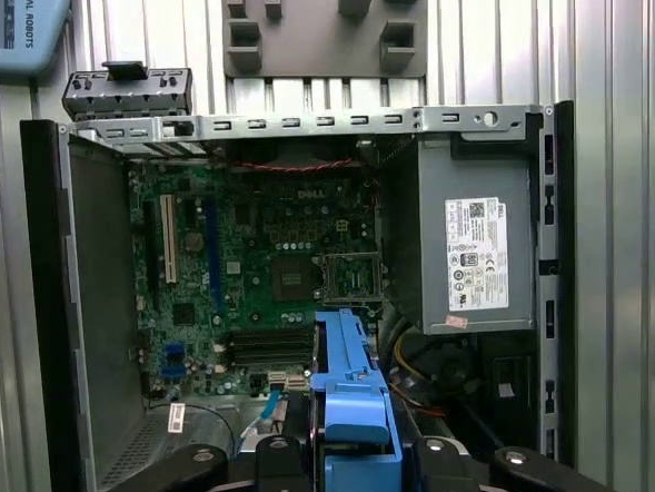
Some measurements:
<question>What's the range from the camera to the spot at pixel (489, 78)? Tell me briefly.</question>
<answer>The spot at pixel (489, 78) sits 45.7 cm from the camera.</answer>
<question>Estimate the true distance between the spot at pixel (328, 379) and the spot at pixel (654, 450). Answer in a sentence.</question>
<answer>The Euclidean distance from the spot at pixel (328, 379) to the spot at pixel (654, 450) measures 52.6 cm.</answer>
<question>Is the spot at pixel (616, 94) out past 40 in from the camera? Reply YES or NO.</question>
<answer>NO</answer>
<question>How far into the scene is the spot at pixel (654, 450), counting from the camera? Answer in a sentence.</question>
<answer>The spot at pixel (654, 450) appears at a camera distance of 49.0 cm.</answer>
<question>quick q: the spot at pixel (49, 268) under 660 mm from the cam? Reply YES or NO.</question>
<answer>YES</answer>
